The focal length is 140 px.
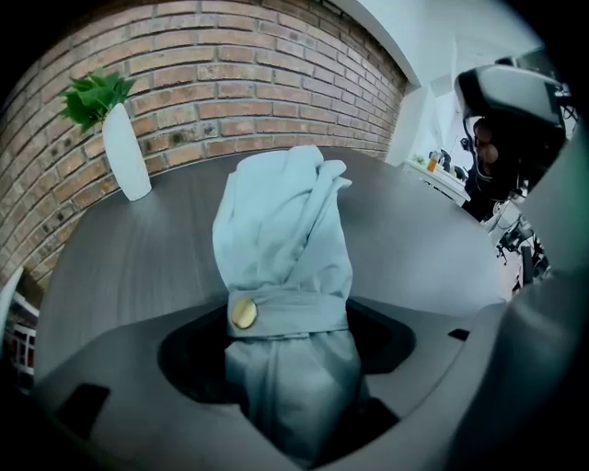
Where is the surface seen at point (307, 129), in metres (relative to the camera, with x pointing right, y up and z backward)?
(0.059, 0.448, -0.515)

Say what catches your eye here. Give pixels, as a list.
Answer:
- small gold snap button (242, 313)
- fabric strap (289, 313)

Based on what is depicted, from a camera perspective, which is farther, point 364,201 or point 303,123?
point 303,123

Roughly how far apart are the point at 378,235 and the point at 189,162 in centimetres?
52.8

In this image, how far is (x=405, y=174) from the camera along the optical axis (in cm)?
51.1

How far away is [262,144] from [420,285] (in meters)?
0.578

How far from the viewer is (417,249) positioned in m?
0.172

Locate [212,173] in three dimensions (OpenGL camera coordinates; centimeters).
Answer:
(-20.1, 14.7, -29.7)

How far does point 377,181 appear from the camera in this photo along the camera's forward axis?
35.7 centimetres

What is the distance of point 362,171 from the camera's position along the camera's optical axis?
0.403 meters

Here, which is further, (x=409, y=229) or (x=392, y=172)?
(x=392, y=172)

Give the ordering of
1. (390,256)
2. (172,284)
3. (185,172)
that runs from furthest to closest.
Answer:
1. (185,172)
2. (390,256)
3. (172,284)

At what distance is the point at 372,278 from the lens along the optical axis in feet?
0.446

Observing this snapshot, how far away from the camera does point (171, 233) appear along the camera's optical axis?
152mm

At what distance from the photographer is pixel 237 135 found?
0.387 meters

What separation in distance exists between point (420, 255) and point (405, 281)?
6.9 cm

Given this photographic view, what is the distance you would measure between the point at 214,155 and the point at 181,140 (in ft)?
0.374

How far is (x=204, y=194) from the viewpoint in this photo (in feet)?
0.734
